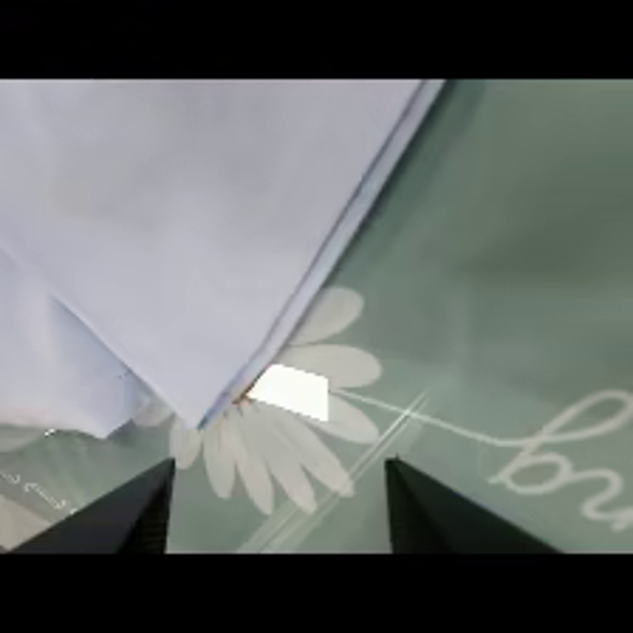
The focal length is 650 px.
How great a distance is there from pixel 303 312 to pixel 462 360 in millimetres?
50

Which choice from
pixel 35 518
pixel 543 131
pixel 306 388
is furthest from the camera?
pixel 35 518

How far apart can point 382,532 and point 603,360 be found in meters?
0.098

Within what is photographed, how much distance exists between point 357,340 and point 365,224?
36 millimetres

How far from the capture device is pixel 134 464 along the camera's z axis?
0.294 m

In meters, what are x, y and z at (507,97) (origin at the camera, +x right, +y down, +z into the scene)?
(0.050, -0.055, 0.141)

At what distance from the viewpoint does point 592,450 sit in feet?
0.536

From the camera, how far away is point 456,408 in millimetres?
181

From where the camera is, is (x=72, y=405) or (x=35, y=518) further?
(x=35, y=518)

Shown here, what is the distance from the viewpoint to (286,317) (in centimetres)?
20.3

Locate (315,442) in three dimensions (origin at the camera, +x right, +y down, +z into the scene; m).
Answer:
(0.014, 0.031, 0.220)

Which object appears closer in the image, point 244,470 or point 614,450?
point 614,450

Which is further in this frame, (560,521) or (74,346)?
(74,346)

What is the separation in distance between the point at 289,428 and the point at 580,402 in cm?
9.6

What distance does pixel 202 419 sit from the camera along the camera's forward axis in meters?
0.248

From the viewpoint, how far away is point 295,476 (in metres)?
0.233

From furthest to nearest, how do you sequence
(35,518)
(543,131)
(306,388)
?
(35,518) → (306,388) → (543,131)

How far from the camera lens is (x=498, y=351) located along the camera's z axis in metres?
0.167

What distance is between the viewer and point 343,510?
0.741 feet

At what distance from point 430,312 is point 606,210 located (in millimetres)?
49

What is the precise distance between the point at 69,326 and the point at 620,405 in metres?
0.205

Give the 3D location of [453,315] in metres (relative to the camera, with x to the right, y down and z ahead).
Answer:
(0.047, -0.010, 0.170)

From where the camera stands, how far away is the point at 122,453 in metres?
0.295
